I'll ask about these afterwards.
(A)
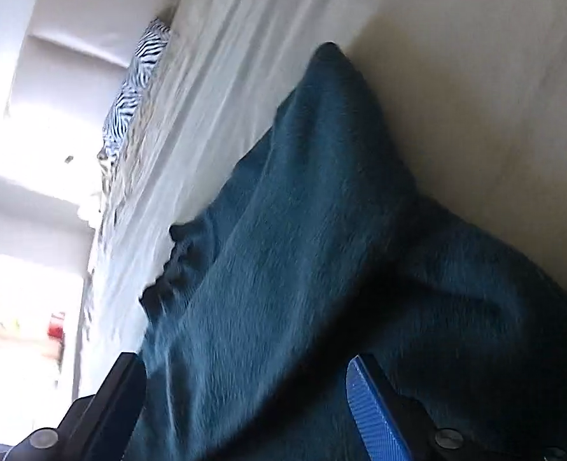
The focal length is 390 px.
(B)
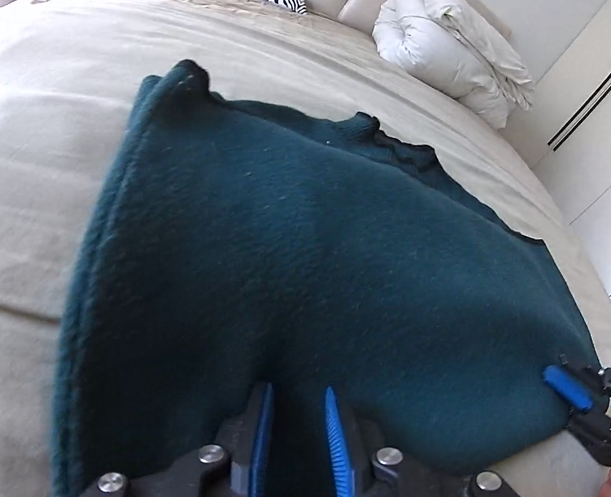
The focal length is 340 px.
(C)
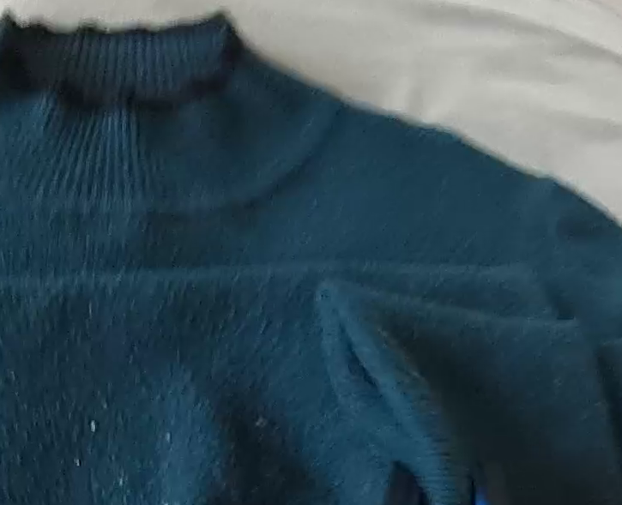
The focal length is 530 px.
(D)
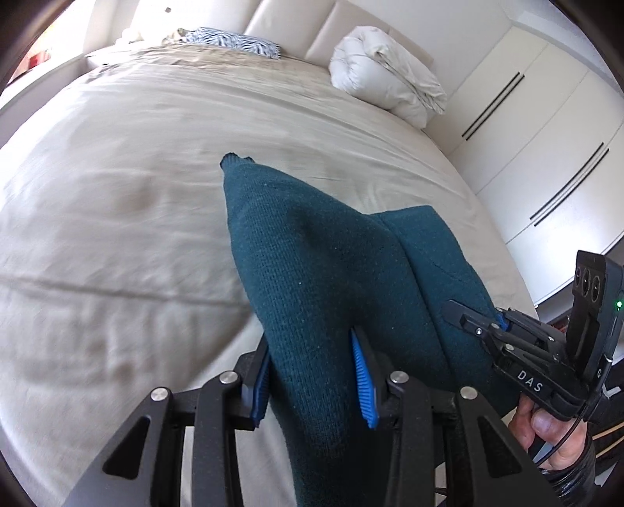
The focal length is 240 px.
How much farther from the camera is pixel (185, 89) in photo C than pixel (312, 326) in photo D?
88 mm
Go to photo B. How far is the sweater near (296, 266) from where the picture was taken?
~134 mm
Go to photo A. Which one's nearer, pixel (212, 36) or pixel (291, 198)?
pixel (291, 198)
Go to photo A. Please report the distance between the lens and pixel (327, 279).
~165 mm
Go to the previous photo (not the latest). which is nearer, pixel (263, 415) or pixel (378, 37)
pixel (263, 415)
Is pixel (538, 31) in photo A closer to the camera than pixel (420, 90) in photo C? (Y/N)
Y
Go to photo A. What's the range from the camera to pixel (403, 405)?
~87 mm
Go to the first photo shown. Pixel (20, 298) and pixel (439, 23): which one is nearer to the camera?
pixel (439, 23)
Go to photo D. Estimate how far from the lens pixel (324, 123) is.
~516 mm
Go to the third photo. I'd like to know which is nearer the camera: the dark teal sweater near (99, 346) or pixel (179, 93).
the dark teal sweater near (99, 346)
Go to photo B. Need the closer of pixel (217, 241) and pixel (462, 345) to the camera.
pixel (217, 241)
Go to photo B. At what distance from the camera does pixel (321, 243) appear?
~148 mm
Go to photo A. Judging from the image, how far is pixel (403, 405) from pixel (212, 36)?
~621 mm
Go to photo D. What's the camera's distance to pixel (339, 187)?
~368 mm
